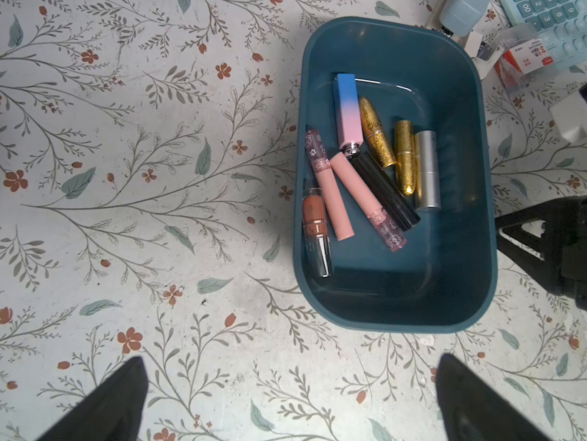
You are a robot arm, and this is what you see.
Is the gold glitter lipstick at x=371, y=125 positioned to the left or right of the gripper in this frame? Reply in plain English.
The gold glitter lipstick at x=371, y=125? right.

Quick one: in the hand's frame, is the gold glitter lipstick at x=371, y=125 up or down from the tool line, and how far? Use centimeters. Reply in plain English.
It's 2.2 centimeters up.

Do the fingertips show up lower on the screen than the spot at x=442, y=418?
No.

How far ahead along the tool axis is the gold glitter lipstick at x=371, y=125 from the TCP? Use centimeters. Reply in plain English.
23.0 centimeters.

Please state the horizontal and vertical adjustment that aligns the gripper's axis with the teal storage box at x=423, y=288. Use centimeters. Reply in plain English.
It's 13.1 centimeters to the right and 10.8 centimeters down in the gripper's frame.

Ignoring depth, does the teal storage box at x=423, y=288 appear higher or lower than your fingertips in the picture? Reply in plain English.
The teal storage box at x=423, y=288 is higher in the picture.

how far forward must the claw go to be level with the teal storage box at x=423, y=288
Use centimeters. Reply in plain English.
Close to 15.6 centimeters.

